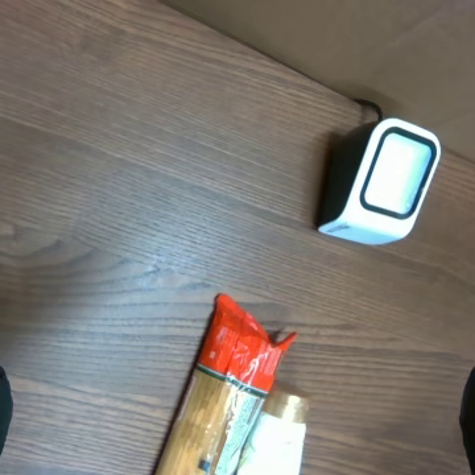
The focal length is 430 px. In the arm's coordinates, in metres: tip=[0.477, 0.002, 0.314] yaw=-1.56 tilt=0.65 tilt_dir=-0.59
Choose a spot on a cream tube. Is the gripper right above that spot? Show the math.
Cream tube: pixel (272, 454)
Spot straight below the gripper: (86, 296)
Gap right in the picture ~ 0.166 m
Gap up in the picture ~ -0.147 m
Picture right, in the arm's axes = (cos(yaw), sin(yaw)) = (cos(-1.56), sin(-1.56)) = (0.011, -1.000)
Picture up, in the arm's axes = (-sin(yaw), cos(yaw)) = (1.000, 0.011)
Move = gap right * picture right + gap up * picture up = 0.166 * (0.011, -1.000) + (-0.147) * (1.000, 0.011) = (-0.145, -0.168) m
Target = tip + move = (0.477, 0.002) + (-0.145, -0.168) = (0.332, -0.166) m
Length of the move = sqrt((-0.145)**2 + (-0.168)**2) = 0.222 m
Lined up (within 0.02 m)? 0.222 >= 0.02, so no
